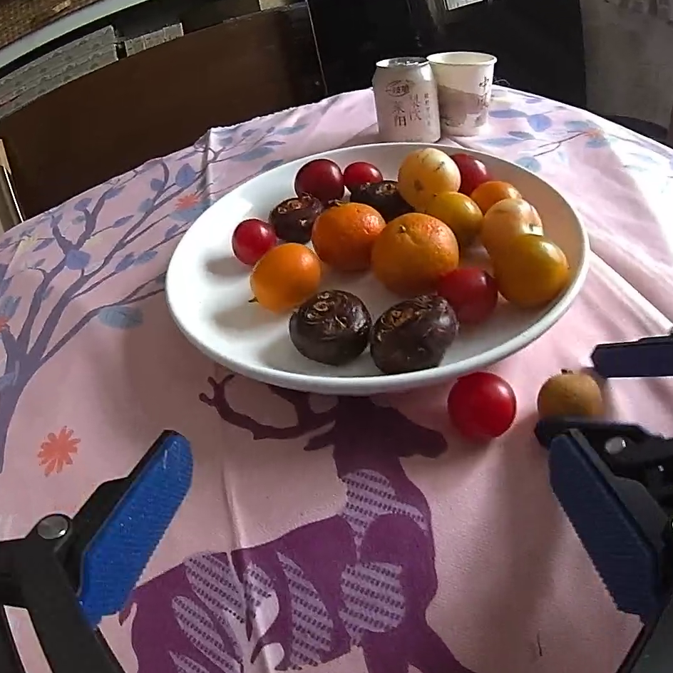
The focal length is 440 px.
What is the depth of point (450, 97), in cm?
41.2
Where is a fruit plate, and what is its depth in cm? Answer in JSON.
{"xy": [215, 311], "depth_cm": 25.0}
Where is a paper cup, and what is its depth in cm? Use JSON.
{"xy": [465, 77], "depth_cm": 39.0}
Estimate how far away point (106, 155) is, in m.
0.932
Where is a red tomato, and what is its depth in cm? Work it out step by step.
Position in the image: (480, 402)
Edges: (450, 416), (514, 395)
Apparent size = √((514 − 450)² + (416 − 395)²) = 67 px
True size ≈ 2.8 cm
Depth = focal length × true size / apparent size = 440 × 2.8 / 67 = 18.4 cm
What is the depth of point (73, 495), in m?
0.177
